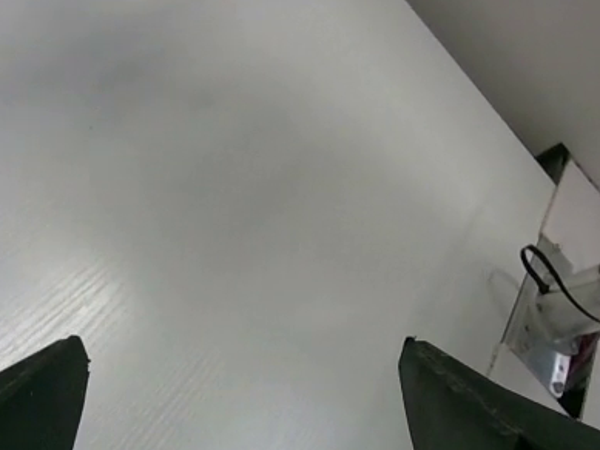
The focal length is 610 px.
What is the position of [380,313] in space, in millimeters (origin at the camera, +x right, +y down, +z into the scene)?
(70, 78, 531)

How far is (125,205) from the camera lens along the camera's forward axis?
1.388 ft

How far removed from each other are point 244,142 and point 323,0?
0.259 m

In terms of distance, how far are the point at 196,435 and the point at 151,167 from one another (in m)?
0.199

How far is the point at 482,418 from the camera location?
0.310 feet

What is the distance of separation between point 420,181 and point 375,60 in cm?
15.3

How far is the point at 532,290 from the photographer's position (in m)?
0.687

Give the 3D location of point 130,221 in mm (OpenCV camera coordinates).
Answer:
(-119, -2, 420)

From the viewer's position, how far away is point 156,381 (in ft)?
1.238

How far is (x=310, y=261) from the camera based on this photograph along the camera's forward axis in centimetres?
50.8

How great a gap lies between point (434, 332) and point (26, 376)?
1.606 feet

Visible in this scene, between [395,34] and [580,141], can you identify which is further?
[580,141]

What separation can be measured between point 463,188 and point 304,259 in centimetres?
27.6

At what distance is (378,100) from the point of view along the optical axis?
2.216 feet

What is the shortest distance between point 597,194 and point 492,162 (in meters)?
0.239

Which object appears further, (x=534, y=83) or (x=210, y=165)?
(x=534, y=83)

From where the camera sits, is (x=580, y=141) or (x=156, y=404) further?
(x=580, y=141)

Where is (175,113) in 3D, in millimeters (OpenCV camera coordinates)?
(-101, -89, 490)

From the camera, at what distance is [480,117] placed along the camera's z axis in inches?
31.57

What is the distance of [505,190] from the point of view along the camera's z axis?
29.90 inches

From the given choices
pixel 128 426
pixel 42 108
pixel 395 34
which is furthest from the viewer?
pixel 395 34

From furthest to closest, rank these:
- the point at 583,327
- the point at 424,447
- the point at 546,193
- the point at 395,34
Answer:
the point at 546,193 > the point at 395,34 > the point at 583,327 > the point at 424,447

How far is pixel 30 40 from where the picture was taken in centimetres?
43.6
